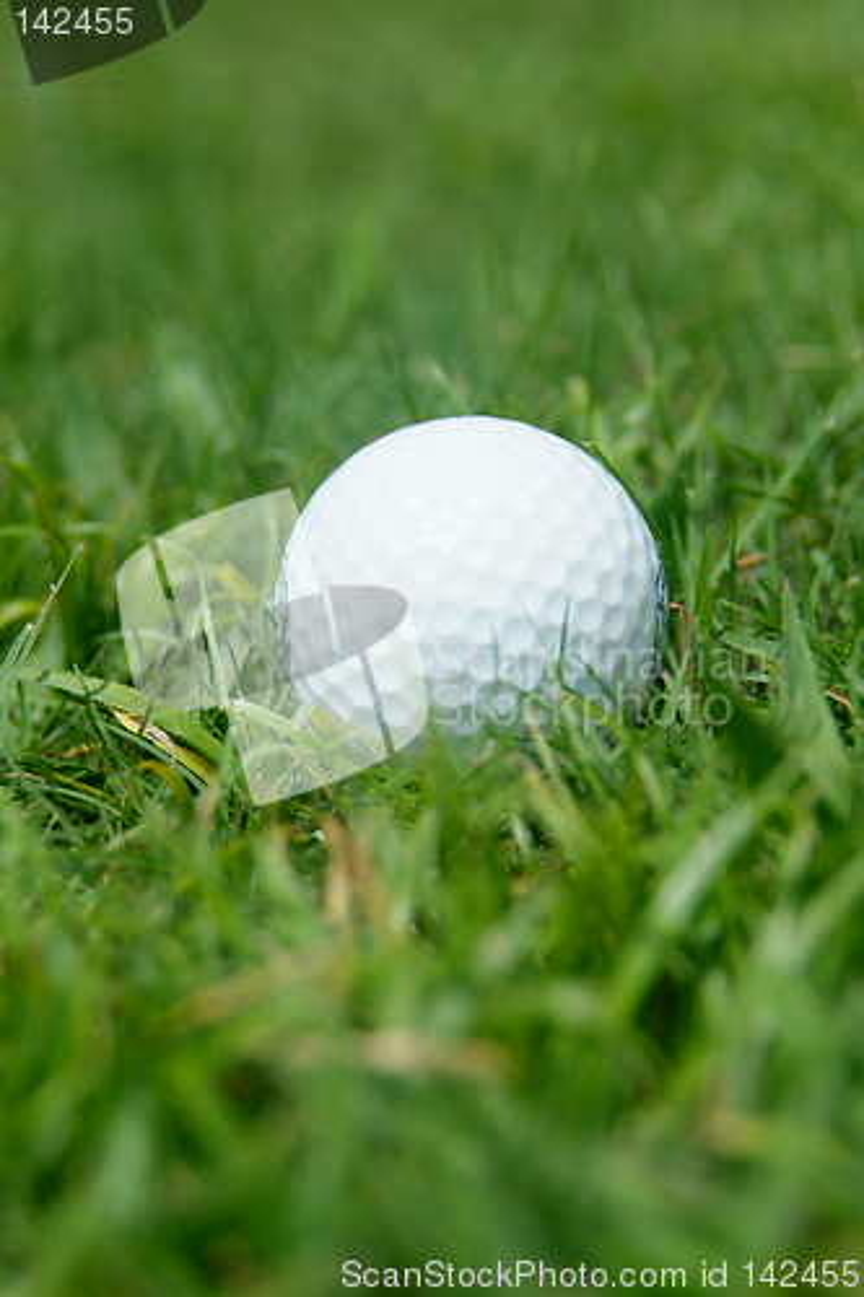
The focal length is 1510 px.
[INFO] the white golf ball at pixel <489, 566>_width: 4.1 cm.
